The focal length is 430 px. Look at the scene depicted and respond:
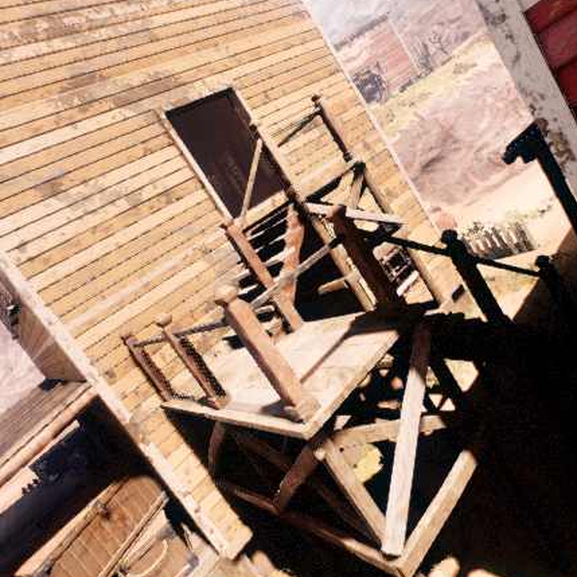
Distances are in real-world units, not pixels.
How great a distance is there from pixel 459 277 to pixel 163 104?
7657 mm

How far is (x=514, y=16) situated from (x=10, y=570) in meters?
7.98

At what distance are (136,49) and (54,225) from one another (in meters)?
3.43

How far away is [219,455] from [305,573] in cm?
250

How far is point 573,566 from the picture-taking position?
4.60 metres

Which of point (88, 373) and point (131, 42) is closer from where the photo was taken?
point (88, 373)

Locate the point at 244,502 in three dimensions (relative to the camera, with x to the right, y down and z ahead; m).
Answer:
(-0.65, 3.18, 6.62)

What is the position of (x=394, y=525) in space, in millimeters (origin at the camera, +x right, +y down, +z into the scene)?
(846, 1860, 3460)

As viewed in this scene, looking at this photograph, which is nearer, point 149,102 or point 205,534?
point 205,534

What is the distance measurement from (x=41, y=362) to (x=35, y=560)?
24.0 feet

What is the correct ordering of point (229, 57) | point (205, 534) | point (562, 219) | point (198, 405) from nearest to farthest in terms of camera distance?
point (198, 405)
point (205, 534)
point (229, 57)
point (562, 219)

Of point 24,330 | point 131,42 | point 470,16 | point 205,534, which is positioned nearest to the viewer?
point 205,534

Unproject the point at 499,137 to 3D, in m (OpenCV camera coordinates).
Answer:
(11.35, -8.11, 22.38)

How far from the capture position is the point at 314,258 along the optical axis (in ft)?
11.8

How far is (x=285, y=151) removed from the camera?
8477 millimetres

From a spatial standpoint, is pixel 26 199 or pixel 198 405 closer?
pixel 198 405

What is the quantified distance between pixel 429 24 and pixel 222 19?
54964 millimetres

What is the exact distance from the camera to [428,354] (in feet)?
13.1

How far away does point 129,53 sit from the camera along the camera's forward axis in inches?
281

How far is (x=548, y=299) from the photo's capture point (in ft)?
30.5

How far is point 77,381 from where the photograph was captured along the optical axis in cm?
715

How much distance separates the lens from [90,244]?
20.8 ft

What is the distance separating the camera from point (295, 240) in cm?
600
